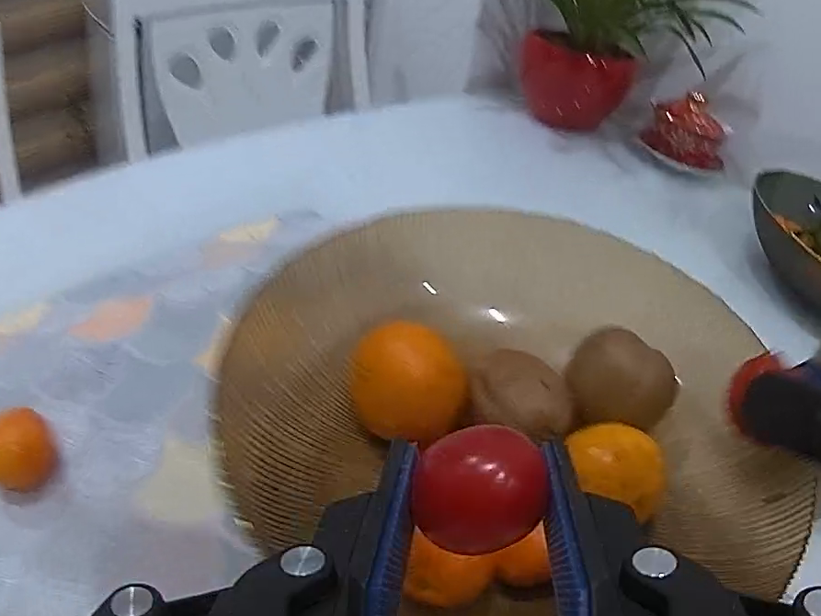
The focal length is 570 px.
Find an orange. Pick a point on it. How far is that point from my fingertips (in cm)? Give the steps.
Where the fingertips would meet: at (474, 464), depth: about 13.1 cm
Orange: at (406, 375), depth: about 25.2 cm
Ahead = object depth - fingertip depth = 25.2 - 13.1 = 12.1 cm
Right of the fingertips: about -3.1 cm
Down from the fingertips: about -0.8 cm
Straight-line distance = sqrt(ahead^2 + right^2 + down^2) = sqrt(12.1^2 + (-3.1)^2 + (-0.8)^2) = 12.5 cm
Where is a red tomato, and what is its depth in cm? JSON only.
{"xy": [483, 479], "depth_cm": 10.2}
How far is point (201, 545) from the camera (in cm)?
21.9
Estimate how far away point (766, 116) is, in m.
0.641
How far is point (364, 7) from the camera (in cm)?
74.8
